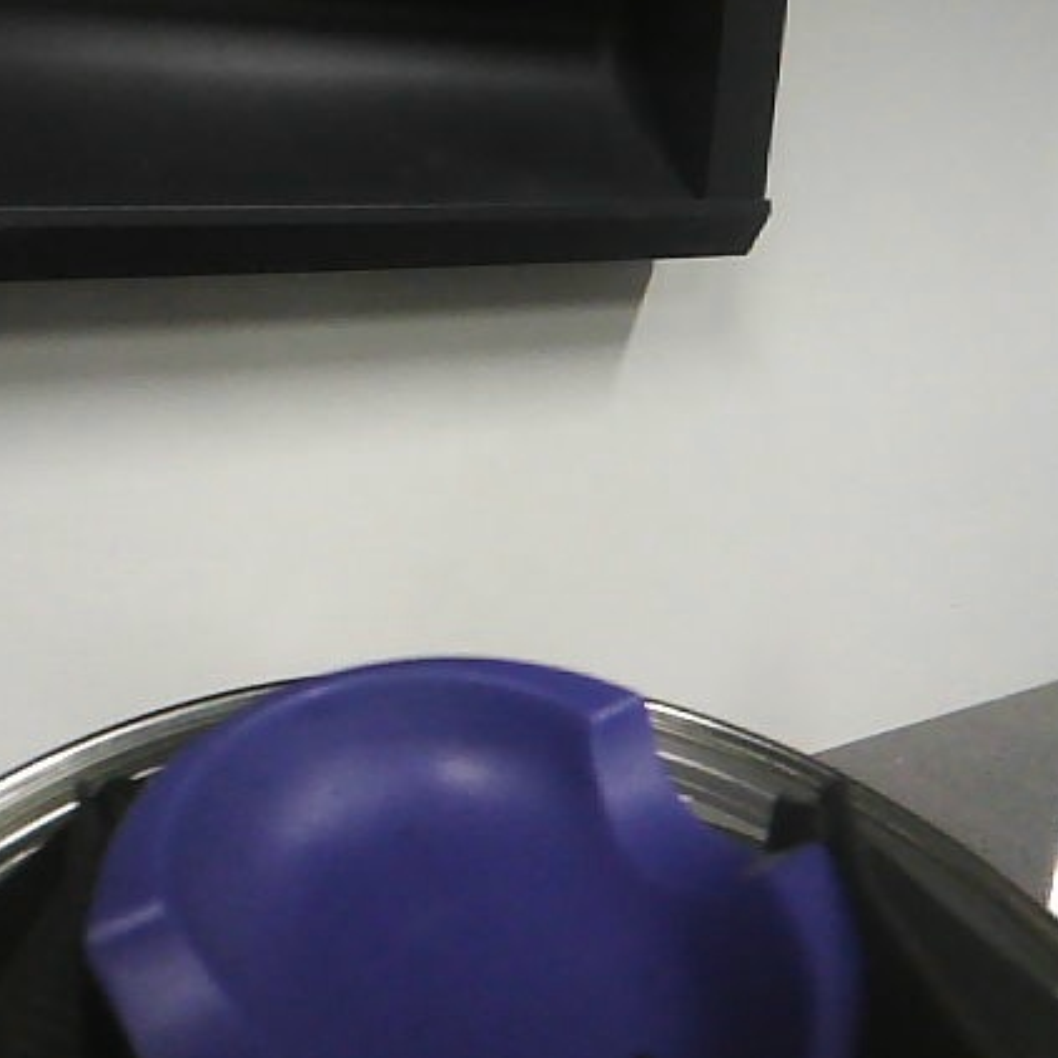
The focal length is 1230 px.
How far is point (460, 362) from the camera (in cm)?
53.8
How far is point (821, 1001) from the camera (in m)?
0.090
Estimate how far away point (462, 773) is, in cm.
11.3
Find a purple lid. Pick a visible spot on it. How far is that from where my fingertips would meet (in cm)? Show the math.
Where the fingertips would meet: at (465, 875), depth ≈ 11.6 cm
Purple lid: at (422, 923), depth ≈ 10.2 cm
Forward = object depth - fingertip depth = 10.2 - 11.6 = -1.4 cm
Right of the fingertips ≈ -0.4 cm
Down from the fingertips ≈ 0.0 cm
Straight-line distance = √(forward² + right² + down²) = √((-1.4)² + (-0.4)² + 0.0²) = 1.5 cm
